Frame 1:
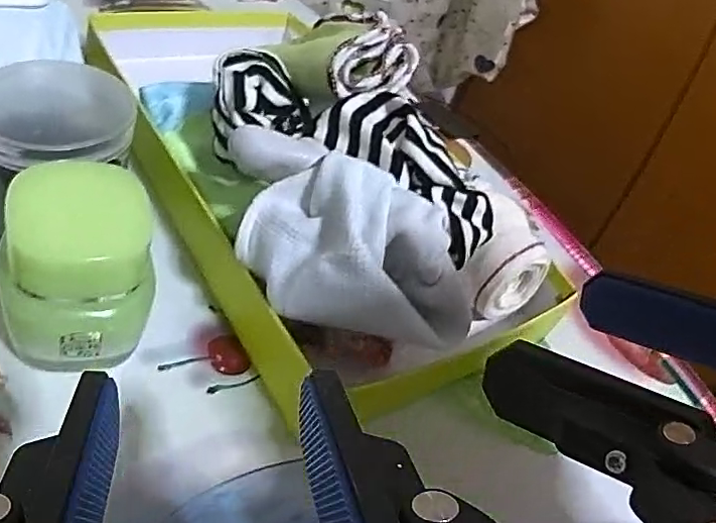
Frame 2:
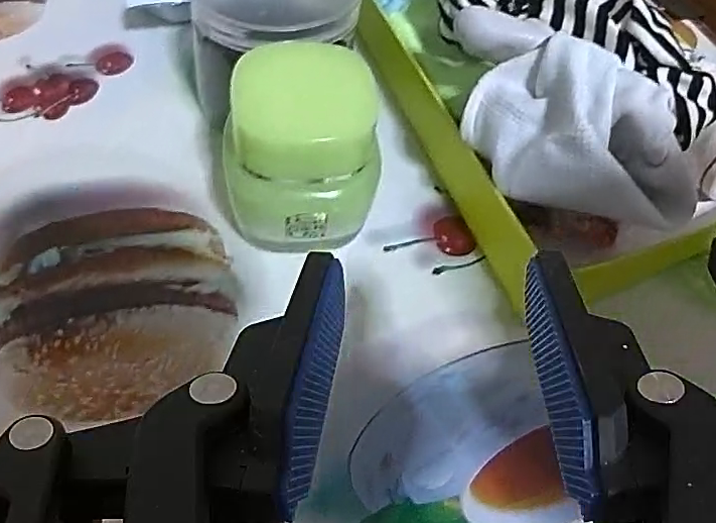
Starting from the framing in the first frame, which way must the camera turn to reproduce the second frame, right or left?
left

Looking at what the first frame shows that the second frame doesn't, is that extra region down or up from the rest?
up

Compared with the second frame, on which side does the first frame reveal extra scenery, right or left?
right

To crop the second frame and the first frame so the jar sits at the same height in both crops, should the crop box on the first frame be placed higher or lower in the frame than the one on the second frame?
lower

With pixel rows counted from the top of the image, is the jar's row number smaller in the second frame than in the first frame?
yes

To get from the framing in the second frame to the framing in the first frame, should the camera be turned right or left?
right

